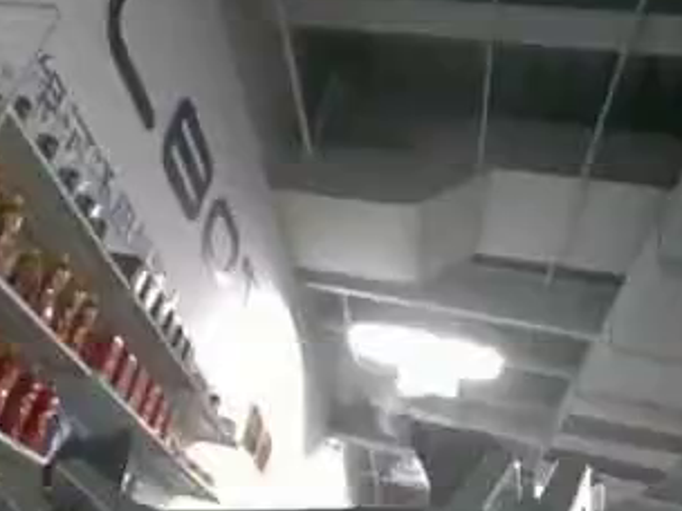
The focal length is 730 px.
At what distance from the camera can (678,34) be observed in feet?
11.52

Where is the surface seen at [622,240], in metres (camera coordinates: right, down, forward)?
(1.784, -0.092, 4.978)

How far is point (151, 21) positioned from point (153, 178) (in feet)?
2.11

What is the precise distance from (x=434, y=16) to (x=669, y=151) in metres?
1.73

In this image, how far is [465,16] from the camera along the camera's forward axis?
12.145 ft

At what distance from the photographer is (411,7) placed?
3.73 metres

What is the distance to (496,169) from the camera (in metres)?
4.64

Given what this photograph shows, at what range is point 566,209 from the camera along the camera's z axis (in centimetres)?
481.7

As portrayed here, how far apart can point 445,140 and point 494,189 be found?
449 mm

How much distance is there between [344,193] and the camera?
4676 millimetres

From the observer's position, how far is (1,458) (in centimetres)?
178.1

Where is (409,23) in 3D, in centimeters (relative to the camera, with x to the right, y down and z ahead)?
(33.5, -118.4, 382.9)

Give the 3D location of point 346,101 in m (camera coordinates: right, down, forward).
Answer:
(0.021, -1.030, 4.985)

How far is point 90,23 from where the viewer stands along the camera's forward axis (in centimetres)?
239.2

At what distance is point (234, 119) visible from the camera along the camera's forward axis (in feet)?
12.72
